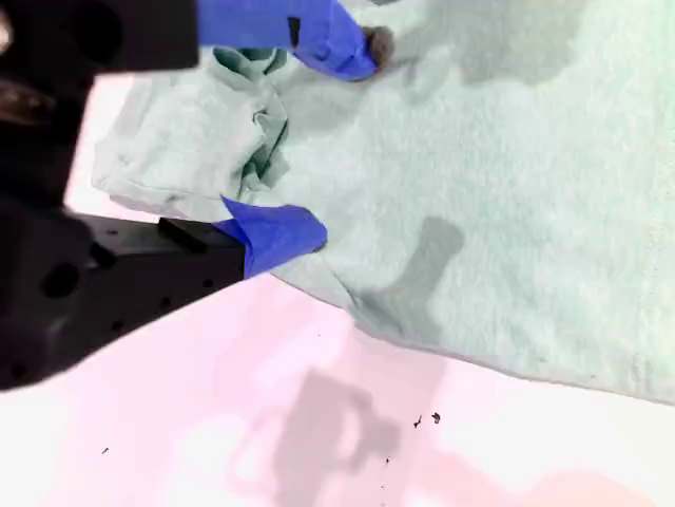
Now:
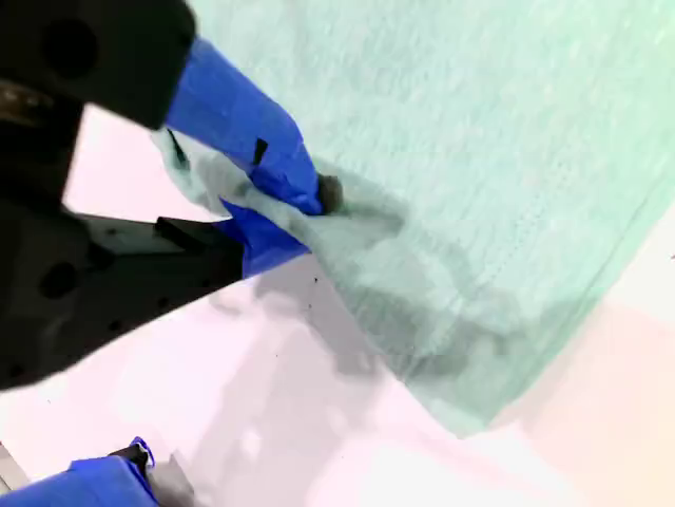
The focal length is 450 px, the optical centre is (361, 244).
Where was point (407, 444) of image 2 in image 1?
out of view
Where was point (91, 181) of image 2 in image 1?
[158, 331]
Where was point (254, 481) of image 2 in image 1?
out of view
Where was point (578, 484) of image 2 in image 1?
out of view
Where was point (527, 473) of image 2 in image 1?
out of view
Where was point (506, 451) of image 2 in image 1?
out of view
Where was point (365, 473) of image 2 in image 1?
out of view
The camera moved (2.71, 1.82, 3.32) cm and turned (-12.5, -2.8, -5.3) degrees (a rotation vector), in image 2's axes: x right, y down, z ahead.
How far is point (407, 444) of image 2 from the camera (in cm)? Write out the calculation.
Same point in image 1: out of view, so can't triangulate
Estimated depth ≈ 12.4 cm
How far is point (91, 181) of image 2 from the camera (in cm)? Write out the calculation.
Same point in image 1: (158, 331)
Lens distortion: too large to triangulate
Estimated depth ≈ 20.1 cm
